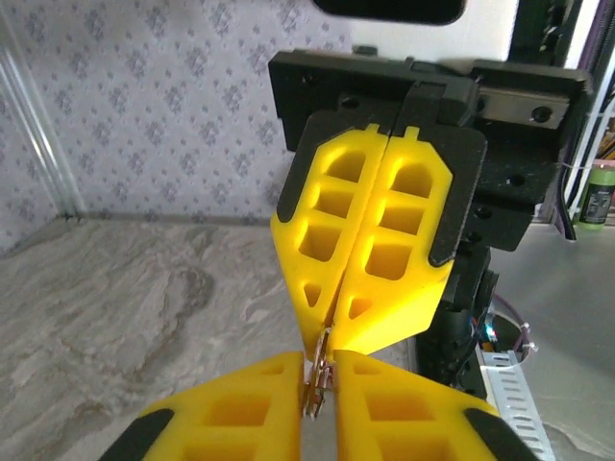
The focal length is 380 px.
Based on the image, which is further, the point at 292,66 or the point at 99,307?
the point at 99,307

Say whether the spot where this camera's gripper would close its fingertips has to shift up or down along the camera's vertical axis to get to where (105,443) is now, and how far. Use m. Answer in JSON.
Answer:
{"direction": "down", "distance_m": 0.183}

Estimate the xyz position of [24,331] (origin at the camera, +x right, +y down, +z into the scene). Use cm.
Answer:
(-40.2, 14.1, 52.0)

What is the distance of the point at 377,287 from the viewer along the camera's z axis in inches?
3.77

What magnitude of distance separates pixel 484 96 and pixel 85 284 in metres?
0.65

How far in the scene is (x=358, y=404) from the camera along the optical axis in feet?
0.22

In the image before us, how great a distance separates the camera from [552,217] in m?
0.69

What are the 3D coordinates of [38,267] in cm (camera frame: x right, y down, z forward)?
(-47.7, 6.4, 65.1)

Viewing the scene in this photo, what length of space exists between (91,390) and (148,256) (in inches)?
10.69

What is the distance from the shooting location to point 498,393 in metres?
0.41

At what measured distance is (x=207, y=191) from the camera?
2.640ft

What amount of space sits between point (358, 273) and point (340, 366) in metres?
0.03

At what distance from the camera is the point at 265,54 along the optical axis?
64.6 centimetres

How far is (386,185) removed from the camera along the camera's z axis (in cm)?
10.4

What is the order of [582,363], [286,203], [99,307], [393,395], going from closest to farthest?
1. [393,395]
2. [286,203]
3. [582,363]
4. [99,307]

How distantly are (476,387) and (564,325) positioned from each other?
17.9cm

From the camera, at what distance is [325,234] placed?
0.11 meters

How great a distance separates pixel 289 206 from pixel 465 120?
5.6 cm

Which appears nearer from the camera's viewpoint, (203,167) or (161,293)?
(161,293)

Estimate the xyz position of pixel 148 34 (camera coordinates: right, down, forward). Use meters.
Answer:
(-0.287, -0.345, 0.654)

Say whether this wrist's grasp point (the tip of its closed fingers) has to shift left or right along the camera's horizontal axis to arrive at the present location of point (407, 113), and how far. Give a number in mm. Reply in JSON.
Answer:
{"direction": "right", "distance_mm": 27}

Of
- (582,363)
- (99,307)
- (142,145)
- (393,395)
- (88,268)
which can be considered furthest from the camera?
(142,145)

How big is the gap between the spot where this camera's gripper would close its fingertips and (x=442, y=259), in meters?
0.04

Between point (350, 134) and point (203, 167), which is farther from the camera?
point (203, 167)

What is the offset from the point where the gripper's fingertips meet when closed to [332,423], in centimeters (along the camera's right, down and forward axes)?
(2.0, 16.6, 29.9)

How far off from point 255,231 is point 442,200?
0.64 m

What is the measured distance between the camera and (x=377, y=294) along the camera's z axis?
9.5cm
